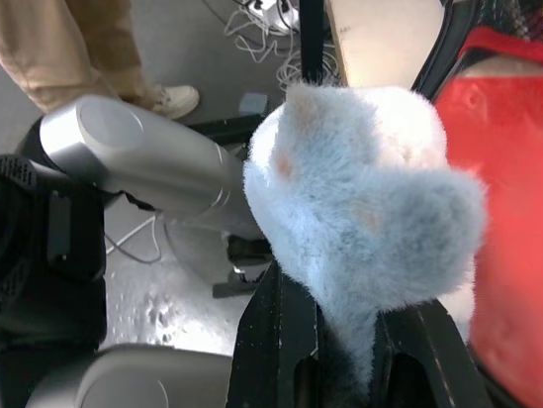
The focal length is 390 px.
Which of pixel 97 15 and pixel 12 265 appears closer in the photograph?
pixel 12 265

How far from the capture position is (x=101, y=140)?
315mm

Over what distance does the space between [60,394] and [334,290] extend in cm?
23.8

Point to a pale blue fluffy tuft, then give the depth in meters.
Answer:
(367, 195), 0.057 meters

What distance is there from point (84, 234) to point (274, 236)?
248 mm

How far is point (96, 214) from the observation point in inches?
11.84

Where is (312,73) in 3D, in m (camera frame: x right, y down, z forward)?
(0.092, -0.292, 0.873)

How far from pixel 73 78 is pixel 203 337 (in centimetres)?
59.7

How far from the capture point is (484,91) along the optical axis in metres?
0.165

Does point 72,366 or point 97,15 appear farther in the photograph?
point 97,15

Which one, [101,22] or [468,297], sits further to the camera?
[101,22]

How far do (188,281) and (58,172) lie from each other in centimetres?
67.1

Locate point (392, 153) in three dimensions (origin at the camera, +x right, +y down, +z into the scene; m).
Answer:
(0.019, -0.008, 0.062)

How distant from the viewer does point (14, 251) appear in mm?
233

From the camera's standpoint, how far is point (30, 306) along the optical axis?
23.5 cm

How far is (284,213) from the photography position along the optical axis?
68 millimetres

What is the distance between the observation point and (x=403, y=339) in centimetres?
6.0

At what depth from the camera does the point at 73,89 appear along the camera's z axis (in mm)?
747
